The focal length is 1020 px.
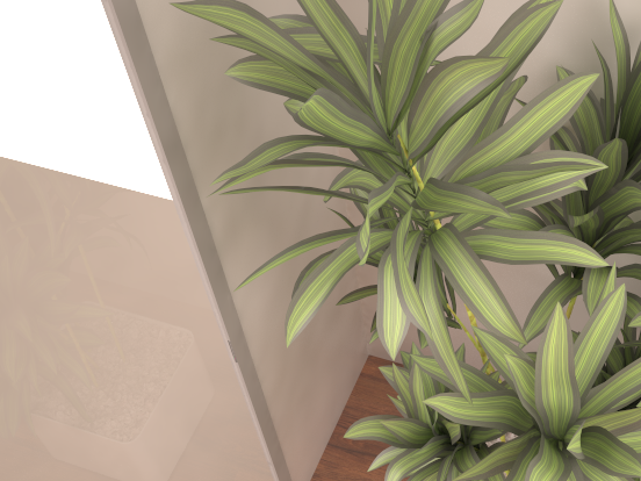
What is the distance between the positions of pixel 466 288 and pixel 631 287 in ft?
3.85

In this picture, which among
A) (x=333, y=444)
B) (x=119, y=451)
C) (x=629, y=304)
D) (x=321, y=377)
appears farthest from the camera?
(x=333, y=444)

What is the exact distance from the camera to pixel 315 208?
265 centimetres

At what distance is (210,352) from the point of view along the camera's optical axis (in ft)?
7.34

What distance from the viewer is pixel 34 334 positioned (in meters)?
1.62

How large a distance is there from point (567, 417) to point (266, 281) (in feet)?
3.27

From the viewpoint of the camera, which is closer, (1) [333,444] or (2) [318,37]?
(2) [318,37]

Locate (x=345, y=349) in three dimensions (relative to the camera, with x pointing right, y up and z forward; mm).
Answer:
(76, -332, 3150)

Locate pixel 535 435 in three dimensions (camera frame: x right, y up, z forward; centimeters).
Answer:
(38, -34, 178)

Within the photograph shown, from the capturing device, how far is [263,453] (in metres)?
2.67

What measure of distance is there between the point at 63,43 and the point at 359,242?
516 mm

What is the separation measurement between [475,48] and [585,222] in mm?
486

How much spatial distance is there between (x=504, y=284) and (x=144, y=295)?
1.23m

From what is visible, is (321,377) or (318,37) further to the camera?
(321,377)

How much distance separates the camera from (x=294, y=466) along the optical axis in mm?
2950

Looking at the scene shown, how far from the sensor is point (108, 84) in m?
1.68

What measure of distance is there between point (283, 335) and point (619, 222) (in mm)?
917

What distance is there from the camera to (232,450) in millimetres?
2470

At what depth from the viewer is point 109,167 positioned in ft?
5.69

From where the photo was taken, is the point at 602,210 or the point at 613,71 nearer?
the point at 602,210

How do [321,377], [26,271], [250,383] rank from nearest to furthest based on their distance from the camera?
[26,271]
[250,383]
[321,377]

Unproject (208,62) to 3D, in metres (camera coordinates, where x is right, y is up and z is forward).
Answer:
(-0.20, 0.32, 1.98)

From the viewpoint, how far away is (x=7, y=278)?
5.05 feet
